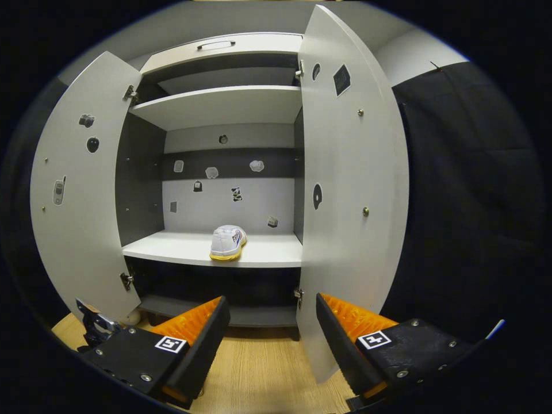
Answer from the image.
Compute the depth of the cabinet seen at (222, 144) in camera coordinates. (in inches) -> 23.9 in.
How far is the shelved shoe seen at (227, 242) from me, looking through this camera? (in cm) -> 33.9 cm.
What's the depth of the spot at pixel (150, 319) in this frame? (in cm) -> 41.4 cm.
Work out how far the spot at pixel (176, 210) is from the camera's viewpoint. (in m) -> 0.611 m.
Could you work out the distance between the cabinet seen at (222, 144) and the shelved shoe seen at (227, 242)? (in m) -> 0.444 m.
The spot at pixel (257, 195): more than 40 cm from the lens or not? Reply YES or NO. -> YES.
